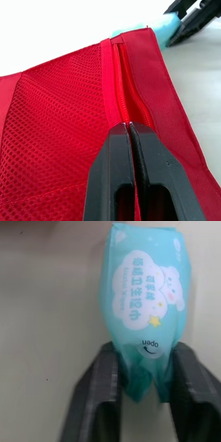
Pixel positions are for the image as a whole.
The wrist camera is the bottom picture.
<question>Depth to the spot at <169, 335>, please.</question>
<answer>Approximately 0.078 m</answer>
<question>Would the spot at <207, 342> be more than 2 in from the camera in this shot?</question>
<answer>Yes</answer>
